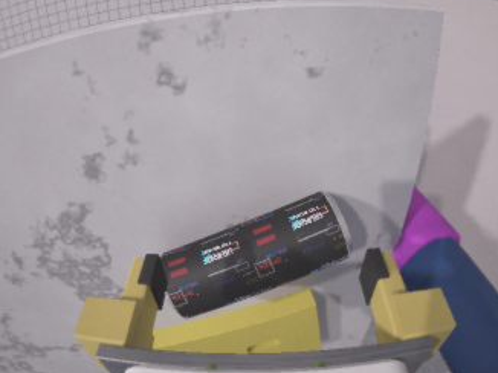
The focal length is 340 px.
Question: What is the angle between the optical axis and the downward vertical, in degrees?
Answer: 37°

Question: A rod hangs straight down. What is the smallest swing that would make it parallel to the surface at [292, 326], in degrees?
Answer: 90°

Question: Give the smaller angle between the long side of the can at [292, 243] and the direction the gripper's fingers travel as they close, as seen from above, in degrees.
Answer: 17°

